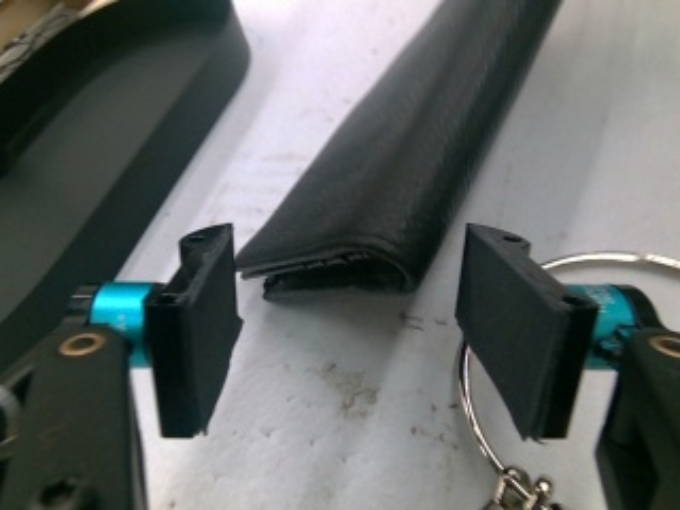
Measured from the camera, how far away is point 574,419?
5.18 inches

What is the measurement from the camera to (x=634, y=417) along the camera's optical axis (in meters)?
0.071

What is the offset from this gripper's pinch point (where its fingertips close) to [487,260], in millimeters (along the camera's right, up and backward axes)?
(29, 6, 15)

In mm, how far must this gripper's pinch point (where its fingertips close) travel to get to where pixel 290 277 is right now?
61

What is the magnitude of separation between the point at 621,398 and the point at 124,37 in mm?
374

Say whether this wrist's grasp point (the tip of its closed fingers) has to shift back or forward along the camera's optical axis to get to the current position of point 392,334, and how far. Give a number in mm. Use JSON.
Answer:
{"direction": "forward", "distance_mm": 44}

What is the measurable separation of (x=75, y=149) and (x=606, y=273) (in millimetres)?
284

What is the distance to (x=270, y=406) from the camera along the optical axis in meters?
0.152

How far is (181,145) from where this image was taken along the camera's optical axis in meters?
0.228

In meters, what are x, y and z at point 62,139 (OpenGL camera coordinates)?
(-0.179, 0.075, -0.284)

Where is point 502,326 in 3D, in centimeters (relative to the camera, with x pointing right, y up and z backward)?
(3.2, -1.4, -9.3)

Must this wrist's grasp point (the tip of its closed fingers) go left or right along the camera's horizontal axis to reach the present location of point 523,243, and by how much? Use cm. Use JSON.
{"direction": "right", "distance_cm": 3.8}

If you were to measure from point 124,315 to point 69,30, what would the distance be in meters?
0.328

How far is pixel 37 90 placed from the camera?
0.996ft

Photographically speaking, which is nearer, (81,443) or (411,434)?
(81,443)

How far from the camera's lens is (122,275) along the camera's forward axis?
202 mm

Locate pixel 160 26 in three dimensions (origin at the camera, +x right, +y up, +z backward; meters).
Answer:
(-0.130, 0.165, -0.324)

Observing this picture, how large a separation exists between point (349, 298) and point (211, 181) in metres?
0.102

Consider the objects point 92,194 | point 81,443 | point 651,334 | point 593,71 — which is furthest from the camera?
point 92,194

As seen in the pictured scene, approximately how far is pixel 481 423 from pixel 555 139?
0.392 feet

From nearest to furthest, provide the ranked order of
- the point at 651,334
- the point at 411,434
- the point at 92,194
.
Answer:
the point at 651,334, the point at 411,434, the point at 92,194

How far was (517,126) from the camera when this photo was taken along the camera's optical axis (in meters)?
0.200

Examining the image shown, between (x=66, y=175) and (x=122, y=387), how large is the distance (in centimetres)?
24.8

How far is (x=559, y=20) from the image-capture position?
0.769 feet

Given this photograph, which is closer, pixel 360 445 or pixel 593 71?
pixel 360 445

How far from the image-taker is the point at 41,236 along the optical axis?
0.761 feet
